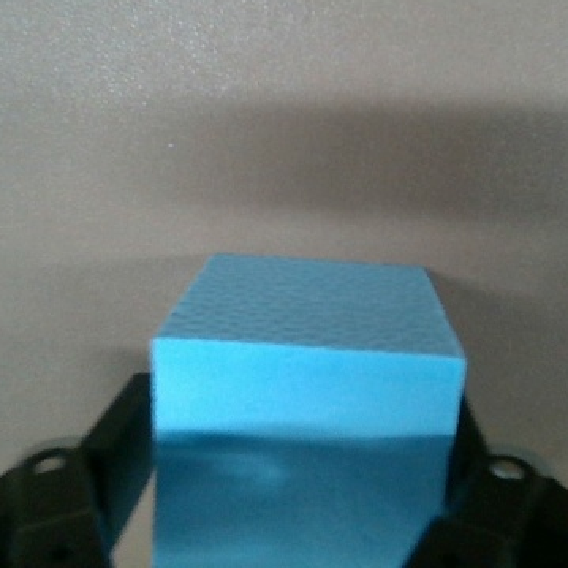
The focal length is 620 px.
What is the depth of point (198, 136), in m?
0.16
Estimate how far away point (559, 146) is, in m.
0.17
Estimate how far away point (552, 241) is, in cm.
16.8
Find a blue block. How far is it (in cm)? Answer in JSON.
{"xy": [309, 377], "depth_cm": 11.4}
